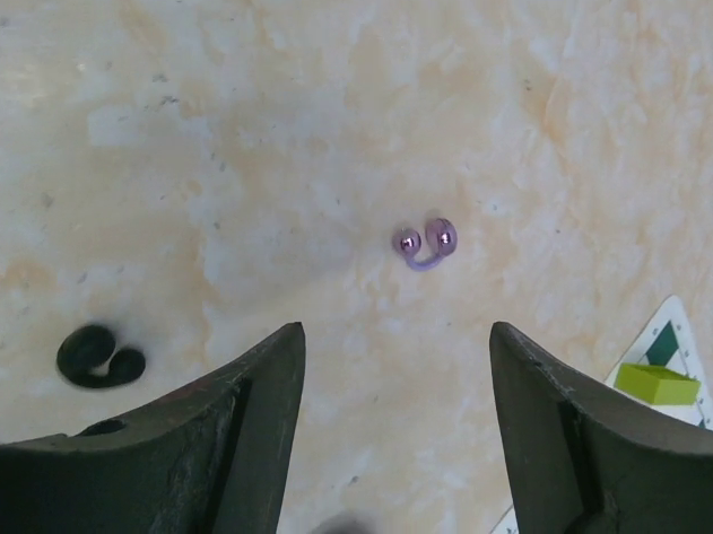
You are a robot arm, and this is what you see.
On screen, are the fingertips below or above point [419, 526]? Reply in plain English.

In the photo, the fingertips are above point [419, 526].

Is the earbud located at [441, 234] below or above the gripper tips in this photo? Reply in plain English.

The earbud located at [441, 234] appears above the gripper tips in the photo.

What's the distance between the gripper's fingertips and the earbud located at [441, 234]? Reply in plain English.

roughly 0.087 m

